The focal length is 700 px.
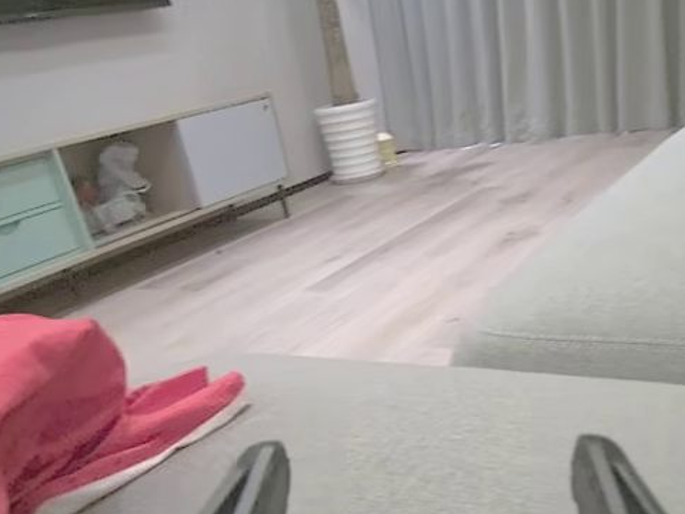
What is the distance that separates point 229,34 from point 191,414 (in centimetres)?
319.5

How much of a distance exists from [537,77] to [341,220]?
5.297 ft

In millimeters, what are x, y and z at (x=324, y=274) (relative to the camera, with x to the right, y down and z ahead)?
(-52, 58, 2194)

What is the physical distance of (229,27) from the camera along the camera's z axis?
3.436 meters

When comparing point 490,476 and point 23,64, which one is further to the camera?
point 23,64

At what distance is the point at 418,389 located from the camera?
45.6 centimetres

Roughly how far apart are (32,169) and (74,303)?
472mm

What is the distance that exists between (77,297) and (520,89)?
2537mm

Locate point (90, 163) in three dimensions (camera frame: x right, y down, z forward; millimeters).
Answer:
(-905, -321, 2782)

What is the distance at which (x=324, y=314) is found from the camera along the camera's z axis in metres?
1.835

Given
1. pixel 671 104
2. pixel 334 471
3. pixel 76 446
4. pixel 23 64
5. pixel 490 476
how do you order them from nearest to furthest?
pixel 490 476 → pixel 334 471 → pixel 76 446 → pixel 23 64 → pixel 671 104

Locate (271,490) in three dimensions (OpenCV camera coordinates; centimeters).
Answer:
(-1.0, 3.3, 9.7)

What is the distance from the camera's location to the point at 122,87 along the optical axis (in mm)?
2982

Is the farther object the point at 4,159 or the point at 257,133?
the point at 257,133

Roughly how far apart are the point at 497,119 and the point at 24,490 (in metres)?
3.933

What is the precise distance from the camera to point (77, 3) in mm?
2761

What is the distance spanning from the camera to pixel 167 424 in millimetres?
434

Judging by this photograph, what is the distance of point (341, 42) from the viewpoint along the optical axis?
12.180ft

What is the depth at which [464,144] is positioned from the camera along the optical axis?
422.8 cm

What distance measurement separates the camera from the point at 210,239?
121.54 inches

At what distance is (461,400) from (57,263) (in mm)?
2134

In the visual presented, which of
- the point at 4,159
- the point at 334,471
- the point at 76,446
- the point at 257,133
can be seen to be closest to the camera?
the point at 334,471
